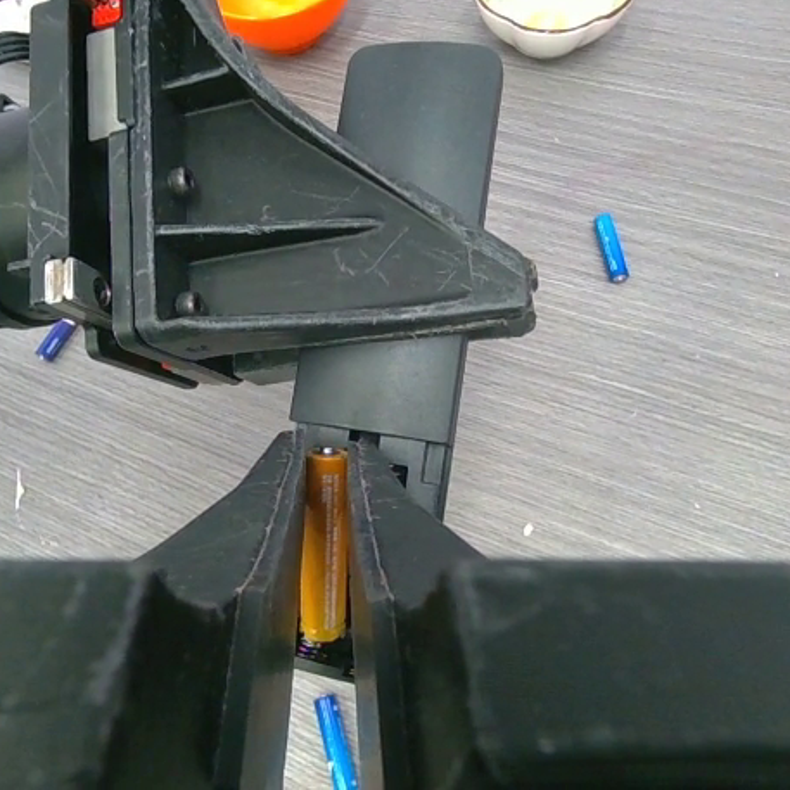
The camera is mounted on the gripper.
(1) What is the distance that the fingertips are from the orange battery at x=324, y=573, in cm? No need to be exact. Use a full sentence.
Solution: The separation between the fingertips and the orange battery at x=324, y=573 measures 3 cm.
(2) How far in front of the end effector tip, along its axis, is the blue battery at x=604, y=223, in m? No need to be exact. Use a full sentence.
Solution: Depth-wise, along the approach, the blue battery at x=604, y=223 lies in front of the fingers by 0.24 m.
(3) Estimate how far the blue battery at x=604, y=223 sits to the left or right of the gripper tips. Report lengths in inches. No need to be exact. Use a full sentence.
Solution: The off-center distance of the blue battery at x=604, y=223 from the gripper centerline is 6 in right.
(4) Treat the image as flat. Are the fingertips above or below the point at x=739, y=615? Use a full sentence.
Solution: In the image, the fingertips are above the point at x=739, y=615.
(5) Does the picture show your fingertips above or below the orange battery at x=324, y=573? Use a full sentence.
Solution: The fingertips appear above the orange battery at x=324, y=573 in the picture.
